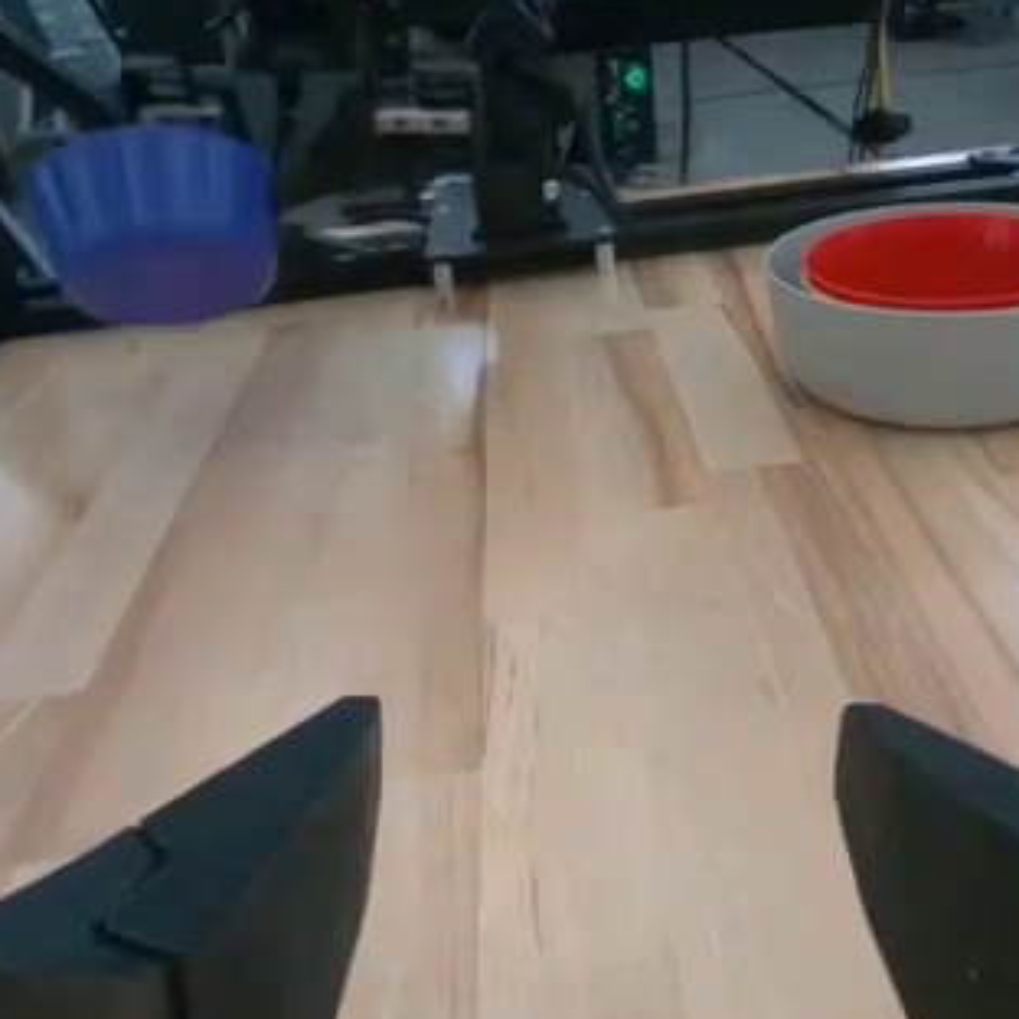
[request] In three-dimensional space, how far apart are the grey bowl at (948, 324) and the blue bowl at (161, 217) (cm)? Roughly is fine. Number only.
[reply] 32
[request] Can the hand, opened 5.5 cm, get around the blue bowl at (161, 217)? Return a boolean.
[reply] False
